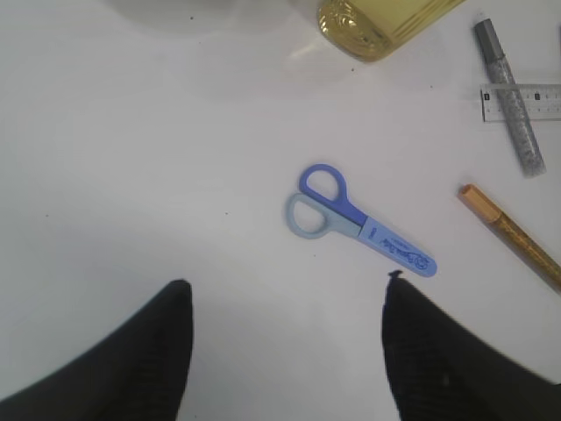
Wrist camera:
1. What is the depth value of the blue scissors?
29.8 cm
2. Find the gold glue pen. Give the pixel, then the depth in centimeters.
(513, 238), 33.3 cm
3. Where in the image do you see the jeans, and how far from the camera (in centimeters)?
Jeans not visible
